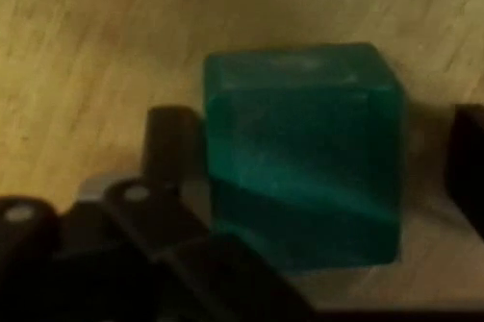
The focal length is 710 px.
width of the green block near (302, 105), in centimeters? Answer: roughly 4.0 cm
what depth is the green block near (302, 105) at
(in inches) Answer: Looks like 5.6 in.
